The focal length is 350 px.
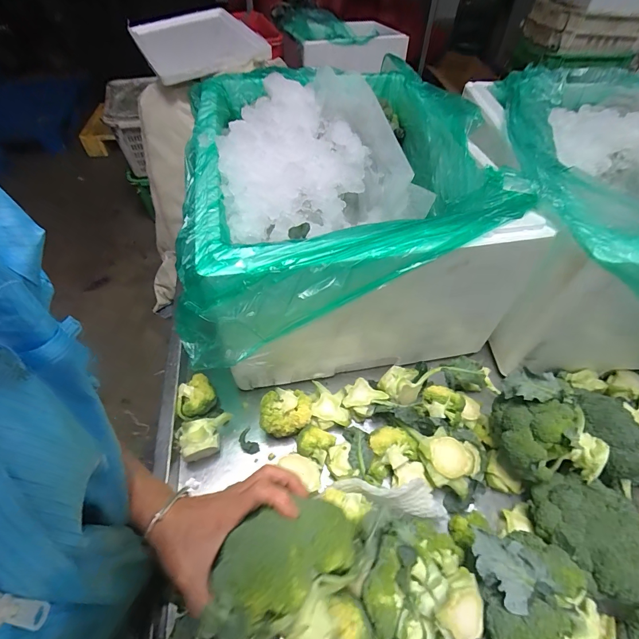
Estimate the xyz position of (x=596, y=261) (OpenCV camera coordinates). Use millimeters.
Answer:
(300, -63, 380)

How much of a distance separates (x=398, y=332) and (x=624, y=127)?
19.30 inches

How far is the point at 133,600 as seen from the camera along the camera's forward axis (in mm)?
296

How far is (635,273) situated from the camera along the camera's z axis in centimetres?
38.2

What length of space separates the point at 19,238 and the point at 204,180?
27.2 centimetres

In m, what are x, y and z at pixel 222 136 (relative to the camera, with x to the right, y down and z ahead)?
(-0.139, -0.262, 0.503)

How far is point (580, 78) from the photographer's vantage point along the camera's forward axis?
68.3 centimetres

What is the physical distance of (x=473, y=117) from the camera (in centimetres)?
50.7

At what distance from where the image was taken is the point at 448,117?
0.549 metres

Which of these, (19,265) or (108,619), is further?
(108,619)

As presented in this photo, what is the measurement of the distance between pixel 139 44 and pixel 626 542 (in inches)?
70.53

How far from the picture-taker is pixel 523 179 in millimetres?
420

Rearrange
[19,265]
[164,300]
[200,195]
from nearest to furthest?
1. [19,265]
2. [200,195]
3. [164,300]

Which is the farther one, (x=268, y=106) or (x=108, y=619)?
(x=268, y=106)

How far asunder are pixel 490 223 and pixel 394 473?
1.056 feet

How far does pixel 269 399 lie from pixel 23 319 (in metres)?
0.306

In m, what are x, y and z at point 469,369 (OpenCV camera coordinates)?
(0.216, 0.071, 0.504)

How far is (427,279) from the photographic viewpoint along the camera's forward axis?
0.411 metres

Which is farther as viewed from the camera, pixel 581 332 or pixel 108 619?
pixel 581 332

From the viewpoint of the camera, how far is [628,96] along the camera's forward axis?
2.192 feet

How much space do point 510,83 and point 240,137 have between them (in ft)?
1.652

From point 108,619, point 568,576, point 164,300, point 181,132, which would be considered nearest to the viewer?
point 108,619

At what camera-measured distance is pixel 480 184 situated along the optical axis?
1.562 ft
